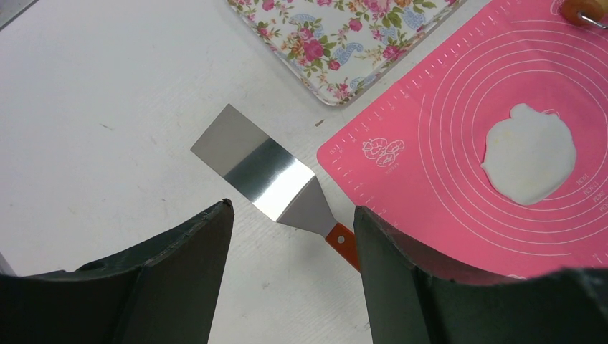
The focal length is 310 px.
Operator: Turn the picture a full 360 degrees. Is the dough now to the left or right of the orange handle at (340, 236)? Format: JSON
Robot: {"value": "right"}
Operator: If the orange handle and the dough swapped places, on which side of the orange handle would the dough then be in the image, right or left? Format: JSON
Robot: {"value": "left"}
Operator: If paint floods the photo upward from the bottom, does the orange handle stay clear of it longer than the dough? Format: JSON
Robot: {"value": "no"}
